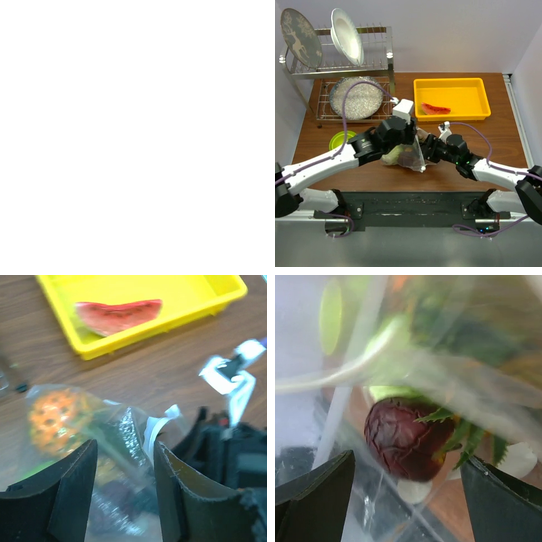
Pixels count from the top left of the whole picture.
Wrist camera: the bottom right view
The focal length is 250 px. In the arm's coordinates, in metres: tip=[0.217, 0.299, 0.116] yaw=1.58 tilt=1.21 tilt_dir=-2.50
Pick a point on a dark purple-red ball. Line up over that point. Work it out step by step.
Dark purple-red ball: pixel (402, 436)
Spot straight below the gripper: (507, 446)
Offset right in the image ≈ -0.012 m
Offset up in the image ≈ 0.011 m
Image right, in the arm's axes = (cos(yaw), sin(yaw)) = (cos(1.58), sin(1.58)) = (-0.009, 1.000)
Image up, in the arm's axes = (-sin(yaw), cos(yaw)) = (-1.000, -0.009)
Move = offset right × image right + offset up × image up = -0.012 × (-0.009, 1.000) + 0.011 × (-1.000, -0.009) = (-0.011, -0.012) m
New position = tip + move = (0.217, 0.299) + (-0.011, -0.012) = (0.206, 0.287) m
Length of the move = √((-0.011)² + (-0.012)²) = 0.016 m
Lined up already (within 0.02 m)? 0.016 < 0.02, so yes
